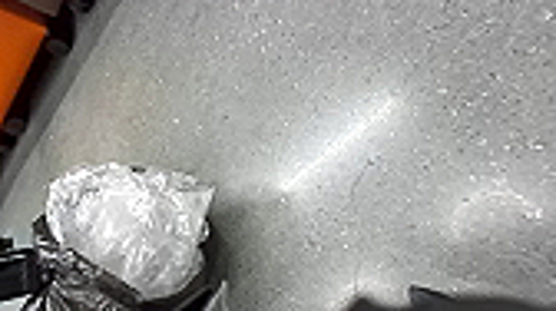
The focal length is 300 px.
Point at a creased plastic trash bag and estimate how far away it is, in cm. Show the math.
Location: (127, 213)
Edge pixels: (48, 218), (202, 240)
Size in pixels = √((202 − 48)² + (240 − 218)²) = 156 px
Actual size ≈ 16.1 cm
Distance = focal length × actual size / size in pixels = 300 × 16.1 / 156 = 31.0 cm
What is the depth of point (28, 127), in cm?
115.9
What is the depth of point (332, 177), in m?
0.347
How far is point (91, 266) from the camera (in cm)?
30.3
